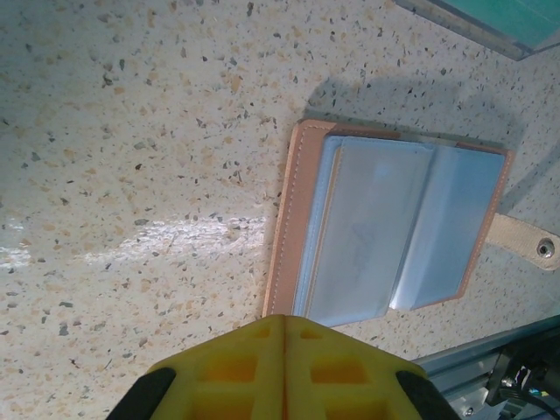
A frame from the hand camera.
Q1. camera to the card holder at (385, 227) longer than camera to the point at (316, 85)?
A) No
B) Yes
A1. B

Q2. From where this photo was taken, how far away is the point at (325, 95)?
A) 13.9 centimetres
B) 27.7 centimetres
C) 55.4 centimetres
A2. A

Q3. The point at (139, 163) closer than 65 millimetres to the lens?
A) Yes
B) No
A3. B

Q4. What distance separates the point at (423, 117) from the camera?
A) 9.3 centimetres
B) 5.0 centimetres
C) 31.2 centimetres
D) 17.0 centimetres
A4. D

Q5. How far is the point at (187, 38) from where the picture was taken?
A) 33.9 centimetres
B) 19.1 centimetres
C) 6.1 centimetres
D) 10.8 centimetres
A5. D

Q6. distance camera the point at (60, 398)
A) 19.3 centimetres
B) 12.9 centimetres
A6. B

